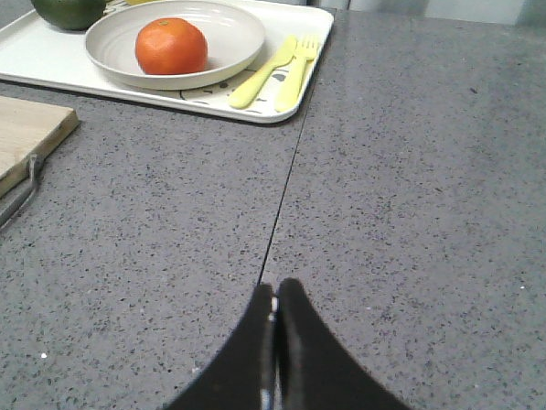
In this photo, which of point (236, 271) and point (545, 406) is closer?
point (545, 406)

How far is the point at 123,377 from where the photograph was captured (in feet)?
0.851

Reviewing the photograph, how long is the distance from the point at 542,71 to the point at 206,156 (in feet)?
1.331

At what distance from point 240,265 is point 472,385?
0.157 metres

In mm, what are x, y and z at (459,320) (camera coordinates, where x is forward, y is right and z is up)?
(288, 118, -73)

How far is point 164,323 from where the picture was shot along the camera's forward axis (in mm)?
284

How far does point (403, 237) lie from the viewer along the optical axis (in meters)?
0.337

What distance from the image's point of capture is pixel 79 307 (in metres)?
0.291

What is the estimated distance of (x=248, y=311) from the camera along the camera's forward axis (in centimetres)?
9.7

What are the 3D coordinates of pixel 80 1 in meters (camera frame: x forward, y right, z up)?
(0.532, -0.227, 0.241)

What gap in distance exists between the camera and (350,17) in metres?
0.623

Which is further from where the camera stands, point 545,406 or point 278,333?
point 545,406

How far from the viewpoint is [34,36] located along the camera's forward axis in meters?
0.557

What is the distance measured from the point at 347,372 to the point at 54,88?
49.5 cm

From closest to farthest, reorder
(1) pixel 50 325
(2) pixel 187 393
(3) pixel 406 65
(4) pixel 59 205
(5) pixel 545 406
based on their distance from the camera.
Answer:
(2) pixel 187 393 < (5) pixel 545 406 < (1) pixel 50 325 < (4) pixel 59 205 < (3) pixel 406 65

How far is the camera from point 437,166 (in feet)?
1.300

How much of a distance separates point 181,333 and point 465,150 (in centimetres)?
29.6

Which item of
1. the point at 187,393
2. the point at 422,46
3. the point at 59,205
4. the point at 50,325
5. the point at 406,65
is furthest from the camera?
the point at 422,46

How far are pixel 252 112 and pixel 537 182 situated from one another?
0.262 m

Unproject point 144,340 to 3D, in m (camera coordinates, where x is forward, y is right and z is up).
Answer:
(0.275, -0.077, -0.081)

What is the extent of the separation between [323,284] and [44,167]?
257mm

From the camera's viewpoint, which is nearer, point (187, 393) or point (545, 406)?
point (187, 393)

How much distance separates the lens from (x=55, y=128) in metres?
0.398
